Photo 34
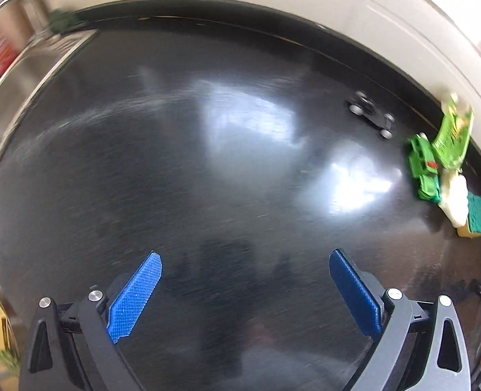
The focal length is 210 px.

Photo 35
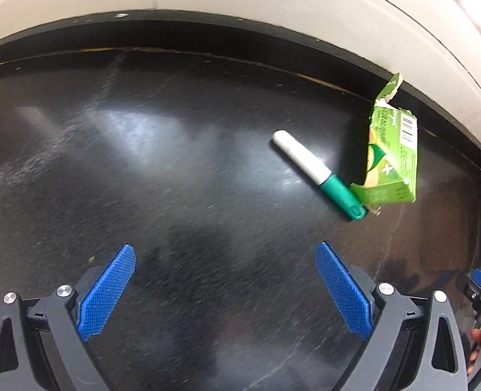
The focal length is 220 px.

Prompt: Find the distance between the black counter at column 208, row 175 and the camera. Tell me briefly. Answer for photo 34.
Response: Somewhere near 18cm.

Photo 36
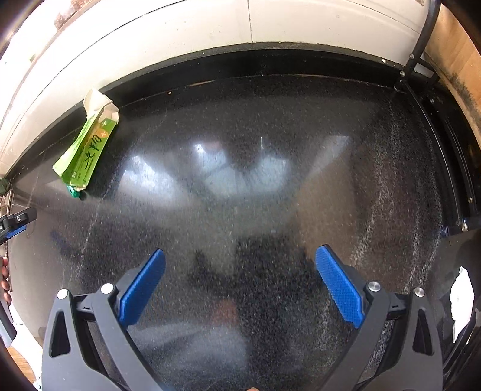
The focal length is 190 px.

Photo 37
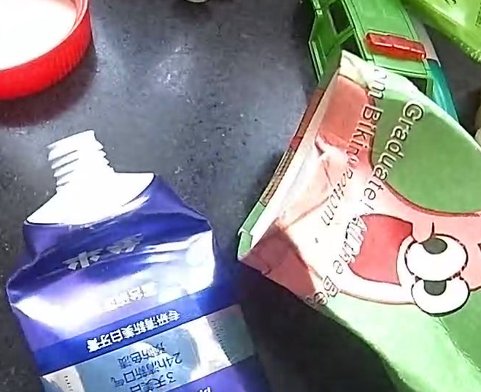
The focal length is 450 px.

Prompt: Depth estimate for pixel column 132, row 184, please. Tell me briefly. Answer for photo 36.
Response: Roughly 18cm.

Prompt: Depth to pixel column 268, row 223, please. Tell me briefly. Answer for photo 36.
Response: 15cm.

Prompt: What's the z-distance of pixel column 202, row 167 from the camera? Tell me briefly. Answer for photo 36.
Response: About 18cm from the camera.

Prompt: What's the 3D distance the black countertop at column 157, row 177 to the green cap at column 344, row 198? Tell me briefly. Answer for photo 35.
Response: About 16cm.

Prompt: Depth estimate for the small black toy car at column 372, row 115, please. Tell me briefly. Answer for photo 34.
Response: About 22cm.

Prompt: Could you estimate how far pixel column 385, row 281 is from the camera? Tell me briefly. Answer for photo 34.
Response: 16cm, roughly.

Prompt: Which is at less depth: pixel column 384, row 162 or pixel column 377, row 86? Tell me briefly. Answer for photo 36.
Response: Should be pixel column 384, row 162.

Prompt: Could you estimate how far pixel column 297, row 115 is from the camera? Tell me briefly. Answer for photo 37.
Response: Roughly 17cm.

